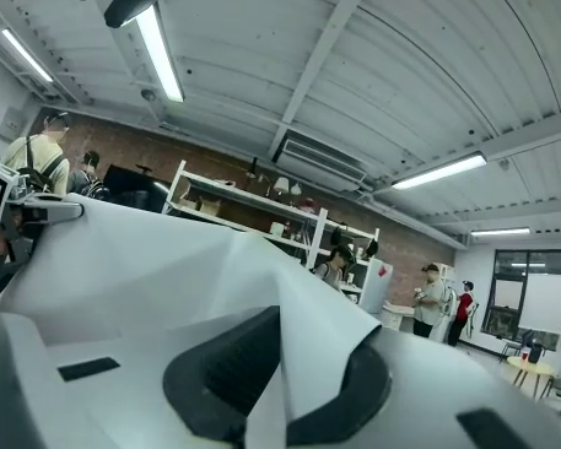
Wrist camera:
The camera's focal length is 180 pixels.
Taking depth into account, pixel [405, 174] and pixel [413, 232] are 2.03m apart.
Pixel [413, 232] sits 3.73m from the camera.
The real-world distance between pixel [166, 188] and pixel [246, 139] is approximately 1.48m.
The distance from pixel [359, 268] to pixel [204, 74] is 3.35m.
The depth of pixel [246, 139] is 2.87m.
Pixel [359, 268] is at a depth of 2.75m.
